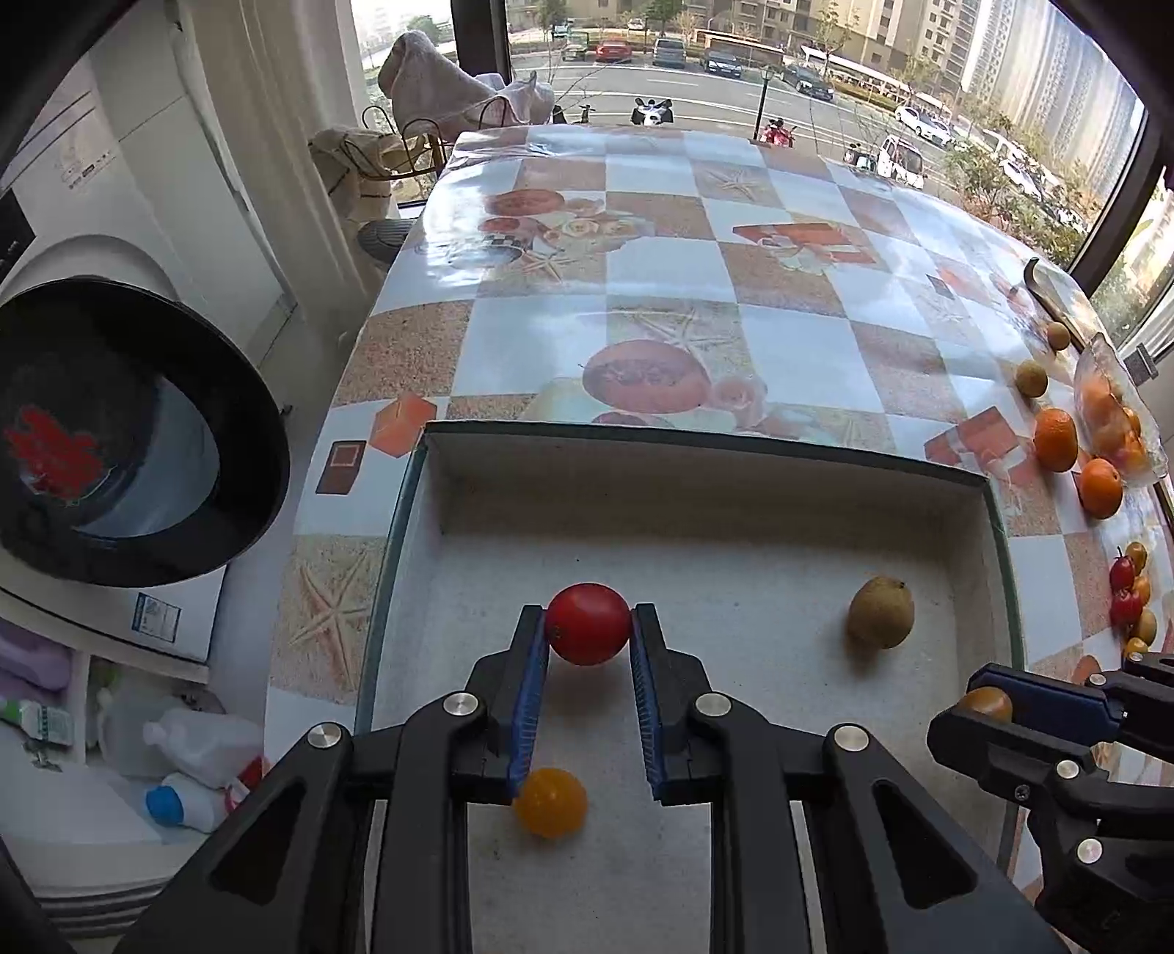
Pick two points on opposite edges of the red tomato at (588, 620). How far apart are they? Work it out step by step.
True span: about 2.2 cm
Edge pixels: (588, 583), (588, 665)
Span in the image = 665 - 583 = 82 px
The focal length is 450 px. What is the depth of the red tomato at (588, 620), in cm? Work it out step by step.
Distance from the camera = focal length * true span / span in the image = 450 * 2.2 / 82 = 12.1 cm
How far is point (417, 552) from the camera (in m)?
0.13
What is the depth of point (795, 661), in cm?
13.2
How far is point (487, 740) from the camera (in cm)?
7.3
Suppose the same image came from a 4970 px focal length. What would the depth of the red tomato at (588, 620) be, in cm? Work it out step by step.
Distance from the camera = focal length * true span / span in the image = 4970 * 2.2 / 82 = 133.3 cm
